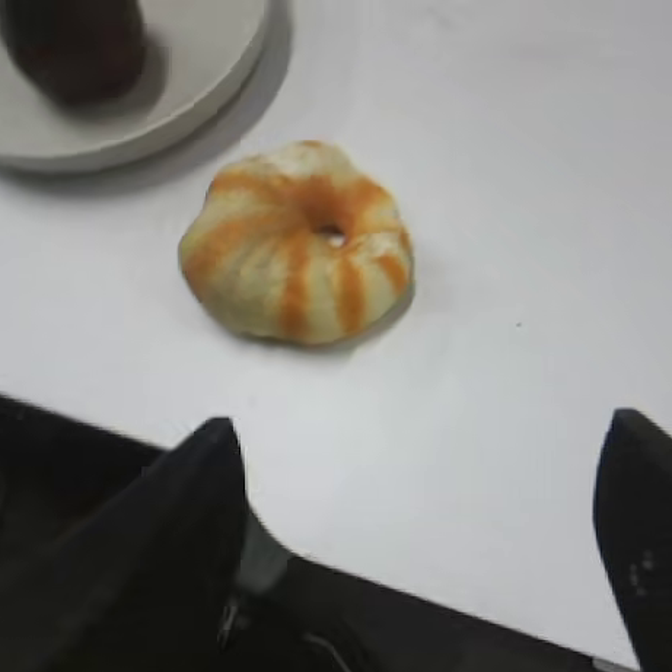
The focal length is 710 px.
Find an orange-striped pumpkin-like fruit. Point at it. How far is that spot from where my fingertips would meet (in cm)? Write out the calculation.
Where the fingertips would meet: pixel (423, 473), depth ≈ 12.1 cm
Orange-striped pumpkin-like fruit: pixel (299, 241), depth ≈ 32.0 cm
Ahead = object depth − fingertip depth = 32.0 − 12.1 = 19.9 cm
Right of the fingertips ≈ -5.7 cm
Down from the fingertips ≈ -6.2 cm
Distance = √(ahead² + right² + down²) = √(19.9² + (-5.7)² + (-6.2)²) = 21.6 cm
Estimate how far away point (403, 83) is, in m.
0.401
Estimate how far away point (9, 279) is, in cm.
36.6
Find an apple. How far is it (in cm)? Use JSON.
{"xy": [70, 45], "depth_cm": 35.6}
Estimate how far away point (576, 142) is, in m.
0.381
